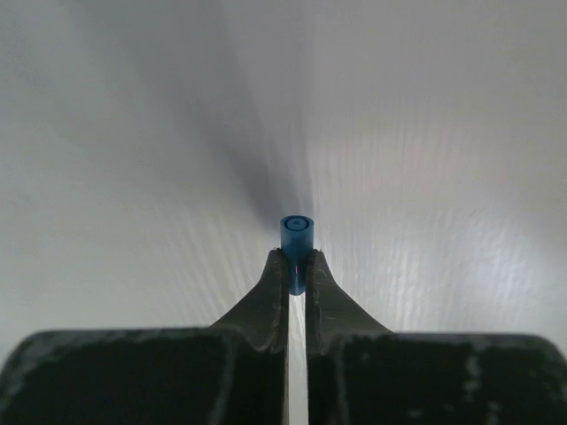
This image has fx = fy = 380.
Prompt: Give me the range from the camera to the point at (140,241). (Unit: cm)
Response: 16.0 cm

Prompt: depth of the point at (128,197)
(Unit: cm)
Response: 14.7 cm

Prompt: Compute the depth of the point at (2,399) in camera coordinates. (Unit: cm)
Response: 3.2 cm

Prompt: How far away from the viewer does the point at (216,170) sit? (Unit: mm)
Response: 143 mm

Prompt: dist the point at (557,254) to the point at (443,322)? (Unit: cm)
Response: 6.8 cm

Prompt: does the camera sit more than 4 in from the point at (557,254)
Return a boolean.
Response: true

